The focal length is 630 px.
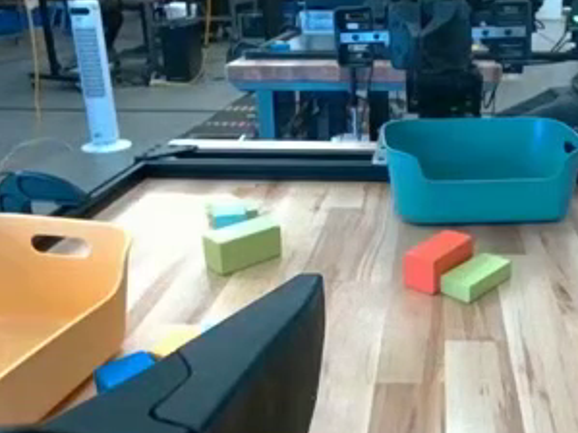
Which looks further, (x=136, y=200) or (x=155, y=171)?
(x=155, y=171)

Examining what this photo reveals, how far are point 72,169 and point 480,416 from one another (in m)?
3.48

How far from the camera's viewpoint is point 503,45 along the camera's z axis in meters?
0.58

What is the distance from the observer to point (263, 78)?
1.77m

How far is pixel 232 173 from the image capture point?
0.80 metres

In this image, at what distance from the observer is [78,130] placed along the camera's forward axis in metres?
4.28

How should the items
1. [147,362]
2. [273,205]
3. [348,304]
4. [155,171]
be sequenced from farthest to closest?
[155,171] > [273,205] > [348,304] > [147,362]

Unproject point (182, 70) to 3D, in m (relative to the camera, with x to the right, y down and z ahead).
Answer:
(-0.818, -1.170, 5.260)

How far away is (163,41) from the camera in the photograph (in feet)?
17.06

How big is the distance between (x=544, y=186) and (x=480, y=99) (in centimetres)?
16.8

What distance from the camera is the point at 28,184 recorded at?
70.3 centimetres

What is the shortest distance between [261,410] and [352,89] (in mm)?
1670

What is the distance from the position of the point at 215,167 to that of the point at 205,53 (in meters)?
4.77

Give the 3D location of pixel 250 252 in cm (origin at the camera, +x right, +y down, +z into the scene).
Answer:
(-3.0, 3.1, 56.2)

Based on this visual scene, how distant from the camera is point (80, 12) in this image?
375.0 cm

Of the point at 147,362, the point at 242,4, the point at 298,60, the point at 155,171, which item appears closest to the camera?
the point at 147,362

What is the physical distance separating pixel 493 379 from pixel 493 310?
0.09 m

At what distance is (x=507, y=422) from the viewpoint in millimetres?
344

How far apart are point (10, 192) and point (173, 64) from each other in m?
4.72

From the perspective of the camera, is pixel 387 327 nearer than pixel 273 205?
Yes

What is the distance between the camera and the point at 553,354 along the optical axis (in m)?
0.40

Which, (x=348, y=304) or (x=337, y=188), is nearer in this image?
(x=348, y=304)

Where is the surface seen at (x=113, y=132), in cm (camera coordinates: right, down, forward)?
(-101.3, -50.4, 400.5)
